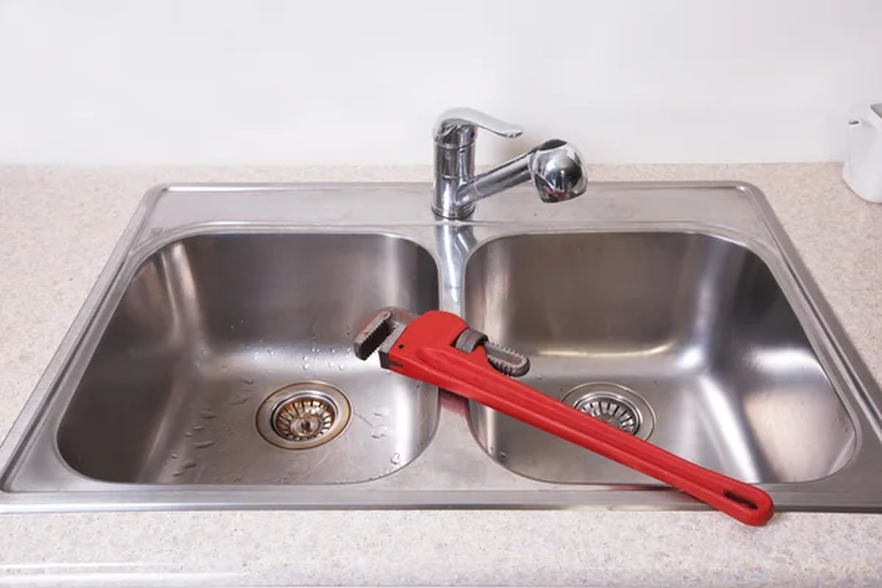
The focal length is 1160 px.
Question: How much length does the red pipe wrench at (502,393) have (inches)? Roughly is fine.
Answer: Roughly 17 inches.

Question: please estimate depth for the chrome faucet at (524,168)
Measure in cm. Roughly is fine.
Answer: Roughly 125 centimetres.

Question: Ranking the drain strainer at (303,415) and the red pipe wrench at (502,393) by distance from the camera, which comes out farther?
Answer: The drain strainer.

